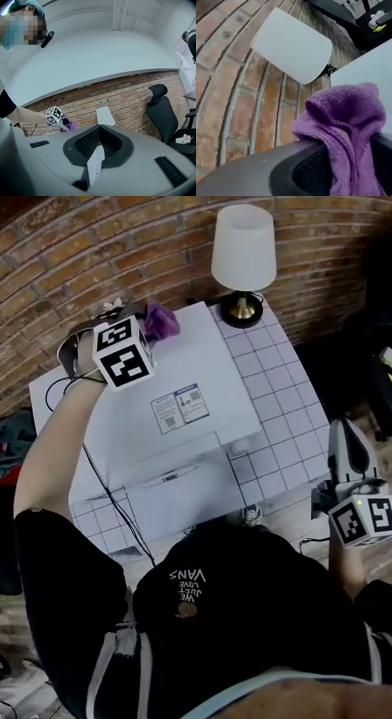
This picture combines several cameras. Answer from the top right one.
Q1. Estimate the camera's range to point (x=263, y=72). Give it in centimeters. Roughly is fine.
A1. 35

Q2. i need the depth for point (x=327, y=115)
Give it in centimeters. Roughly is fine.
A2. 10

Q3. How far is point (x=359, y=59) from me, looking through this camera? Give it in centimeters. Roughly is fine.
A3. 14

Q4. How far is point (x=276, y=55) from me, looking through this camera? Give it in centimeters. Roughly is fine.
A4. 27

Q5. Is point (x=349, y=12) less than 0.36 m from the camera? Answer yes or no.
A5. no

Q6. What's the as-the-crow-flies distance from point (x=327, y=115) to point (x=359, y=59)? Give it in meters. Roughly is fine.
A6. 0.10

